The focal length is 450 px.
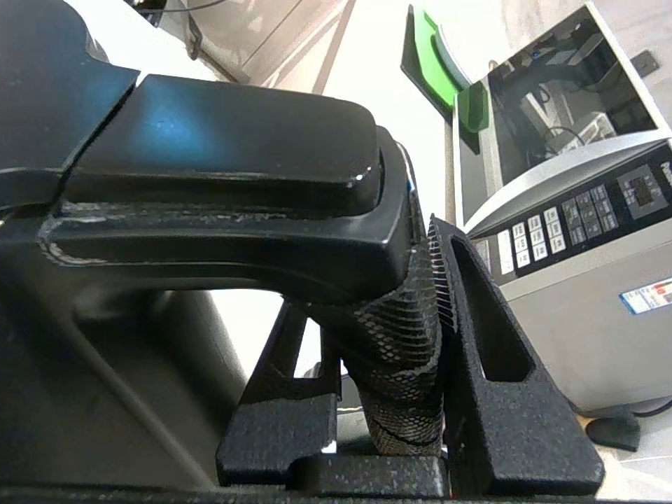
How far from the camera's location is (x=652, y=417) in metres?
0.647

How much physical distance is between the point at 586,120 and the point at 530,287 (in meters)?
0.231

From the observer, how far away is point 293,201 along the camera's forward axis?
64mm

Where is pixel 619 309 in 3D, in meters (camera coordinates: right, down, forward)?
(0.314, 0.064, 0.484)

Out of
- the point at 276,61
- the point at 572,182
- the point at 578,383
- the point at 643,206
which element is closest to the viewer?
the point at 643,206

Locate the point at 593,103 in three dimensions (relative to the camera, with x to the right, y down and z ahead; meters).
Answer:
(0.319, -0.184, 0.543)

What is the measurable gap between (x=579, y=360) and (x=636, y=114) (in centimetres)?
30.6

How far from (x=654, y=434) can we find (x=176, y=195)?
2.639 ft

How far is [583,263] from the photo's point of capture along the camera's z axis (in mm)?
441

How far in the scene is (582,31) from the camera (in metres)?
0.642

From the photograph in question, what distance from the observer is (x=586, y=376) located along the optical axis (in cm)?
60.4

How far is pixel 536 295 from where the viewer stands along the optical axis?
0.476 metres

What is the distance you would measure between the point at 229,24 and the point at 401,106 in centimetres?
97.0

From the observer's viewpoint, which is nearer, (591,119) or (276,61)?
(591,119)

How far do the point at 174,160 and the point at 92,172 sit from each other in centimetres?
1.1

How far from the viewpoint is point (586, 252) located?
1.440ft

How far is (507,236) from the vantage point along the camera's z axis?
538mm

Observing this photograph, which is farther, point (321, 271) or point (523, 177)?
point (523, 177)

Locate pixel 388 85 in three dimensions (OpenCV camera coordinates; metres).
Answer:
(0.092, -0.286, 0.772)

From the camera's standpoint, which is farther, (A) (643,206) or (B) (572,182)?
(B) (572,182)

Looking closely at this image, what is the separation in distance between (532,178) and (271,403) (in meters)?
0.523

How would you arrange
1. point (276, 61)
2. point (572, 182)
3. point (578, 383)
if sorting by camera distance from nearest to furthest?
point (572, 182)
point (578, 383)
point (276, 61)

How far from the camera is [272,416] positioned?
0.076m
